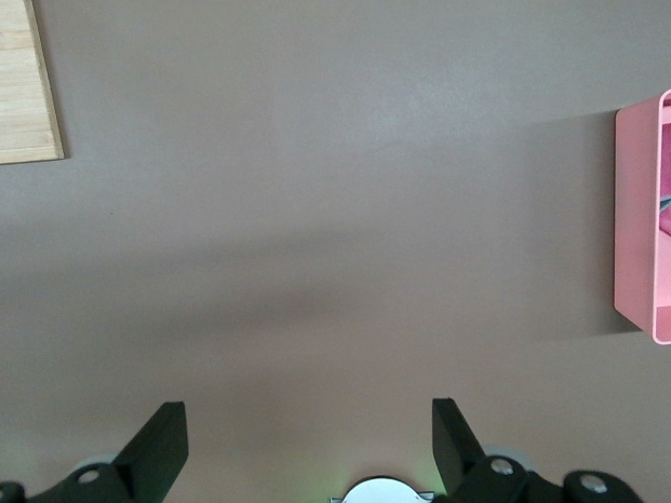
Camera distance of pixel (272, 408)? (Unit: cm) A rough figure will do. 70 centimeters
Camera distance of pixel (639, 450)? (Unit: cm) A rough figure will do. 68 centimeters
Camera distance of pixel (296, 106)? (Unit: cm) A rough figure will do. 60 centimeters
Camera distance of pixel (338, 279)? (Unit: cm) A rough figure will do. 65 centimeters
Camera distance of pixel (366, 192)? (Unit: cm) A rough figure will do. 62 centimeters
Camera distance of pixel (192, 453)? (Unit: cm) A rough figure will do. 72 centimeters
